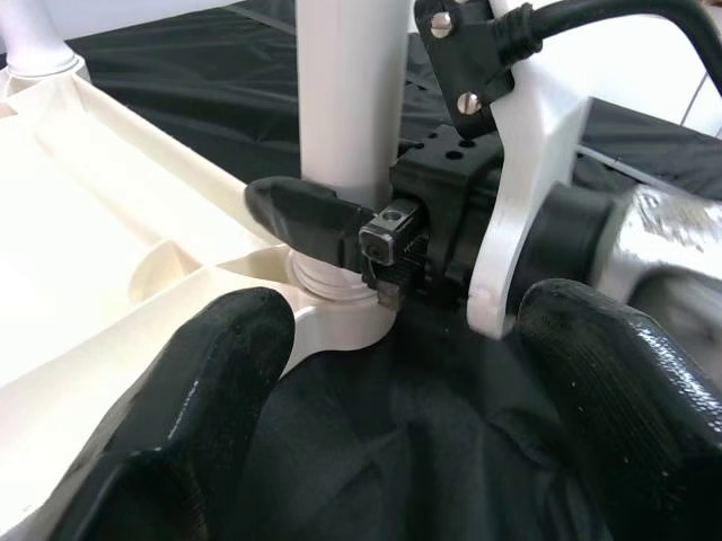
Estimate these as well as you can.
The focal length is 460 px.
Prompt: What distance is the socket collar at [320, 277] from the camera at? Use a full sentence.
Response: The camera sees the socket collar at [320, 277] at a depth of 199 mm.

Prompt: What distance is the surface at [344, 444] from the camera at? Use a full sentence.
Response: The camera sees the surface at [344, 444] at a depth of 183 mm.

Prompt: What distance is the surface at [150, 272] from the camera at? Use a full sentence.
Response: The camera sees the surface at [150, 272] at a depth of 219 mm.

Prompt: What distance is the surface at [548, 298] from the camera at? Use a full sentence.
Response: The camera sees the surface at [548, 298] at a depth of 89 mm.

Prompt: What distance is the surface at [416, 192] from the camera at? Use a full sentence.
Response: The camera sees the surface at [416, 192] at a depth of 152 mm.

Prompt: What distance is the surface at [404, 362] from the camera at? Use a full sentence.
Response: The camera sees the surface at [404, 362] at a depth of 210 mm.

